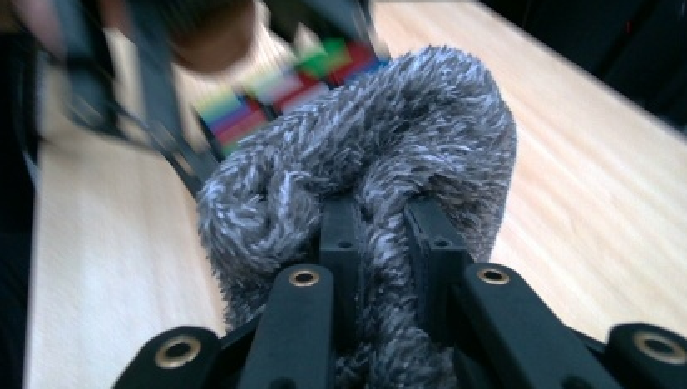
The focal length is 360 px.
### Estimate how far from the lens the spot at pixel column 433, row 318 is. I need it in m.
0.078 metres

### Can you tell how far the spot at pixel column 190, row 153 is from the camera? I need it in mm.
114 millimetres

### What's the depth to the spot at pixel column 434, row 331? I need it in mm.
78 millimetres

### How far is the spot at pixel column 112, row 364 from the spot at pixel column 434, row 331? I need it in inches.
6.7 inches

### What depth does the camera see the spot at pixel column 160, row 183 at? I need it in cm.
25.2 centimetres

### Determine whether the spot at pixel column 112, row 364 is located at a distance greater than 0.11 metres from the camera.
yep

